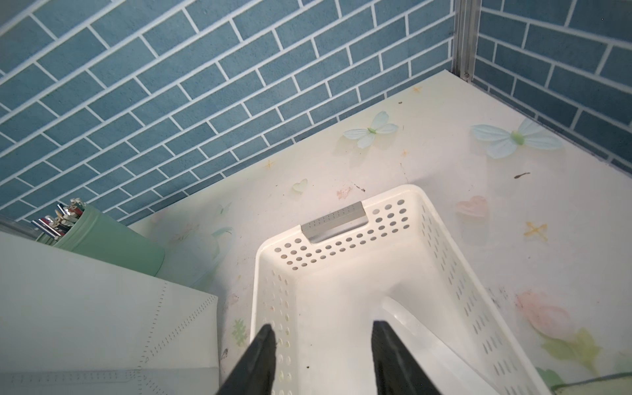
Tool tip moves 10 centimeters along its heading. Still short of the basket located at (326, 283) afterwards?
(A) No
(B) Yes
B
